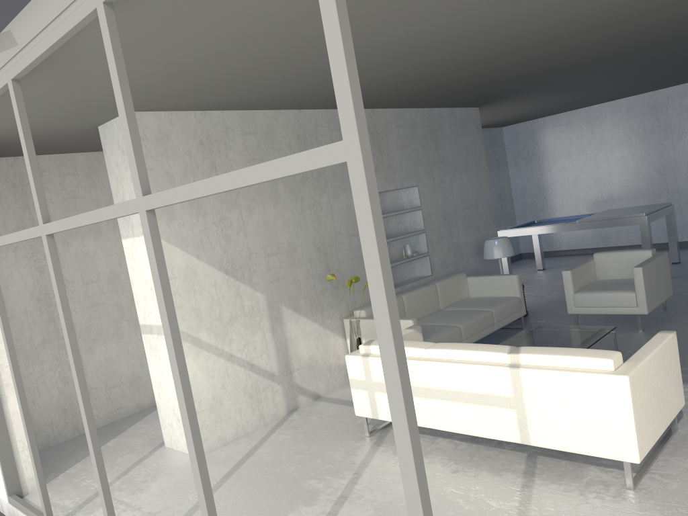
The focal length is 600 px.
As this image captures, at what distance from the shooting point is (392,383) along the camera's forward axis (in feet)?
4.64

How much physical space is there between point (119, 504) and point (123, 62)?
2.90 m

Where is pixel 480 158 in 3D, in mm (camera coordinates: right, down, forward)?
(1687, -1231, 7350)

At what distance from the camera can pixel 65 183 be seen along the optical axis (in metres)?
5.37

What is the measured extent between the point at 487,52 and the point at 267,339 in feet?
9.02

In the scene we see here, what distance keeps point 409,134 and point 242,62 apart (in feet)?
10.7

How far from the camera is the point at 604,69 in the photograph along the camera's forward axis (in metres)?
6.06

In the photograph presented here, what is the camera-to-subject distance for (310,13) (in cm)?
272

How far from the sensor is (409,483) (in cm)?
144

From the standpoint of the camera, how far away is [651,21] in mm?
4157

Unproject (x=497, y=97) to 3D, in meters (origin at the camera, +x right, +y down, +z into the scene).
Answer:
(1.73, -1.82, 6.73)

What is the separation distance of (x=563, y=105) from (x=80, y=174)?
22.5 ft

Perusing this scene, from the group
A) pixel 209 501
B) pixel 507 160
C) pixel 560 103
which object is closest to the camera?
pixel 209 501

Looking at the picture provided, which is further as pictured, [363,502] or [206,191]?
[363,502]

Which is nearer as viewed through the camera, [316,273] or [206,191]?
[206,191]

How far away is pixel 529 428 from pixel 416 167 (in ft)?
12.2

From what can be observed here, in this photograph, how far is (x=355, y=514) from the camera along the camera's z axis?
3.15 metres

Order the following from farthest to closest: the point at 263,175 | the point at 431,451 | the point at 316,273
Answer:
1. the point at 316,273
2. the point at 431,451
3. the point at 263,175

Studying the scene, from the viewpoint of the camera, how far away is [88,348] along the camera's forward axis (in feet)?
17.8

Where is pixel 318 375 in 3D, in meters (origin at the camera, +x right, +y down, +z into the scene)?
(-0.22, 1.03, 5.21)

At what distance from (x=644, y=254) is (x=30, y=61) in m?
5.52

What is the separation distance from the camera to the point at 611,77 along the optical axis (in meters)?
6.77

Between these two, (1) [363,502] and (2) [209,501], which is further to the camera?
(1) [363,502]
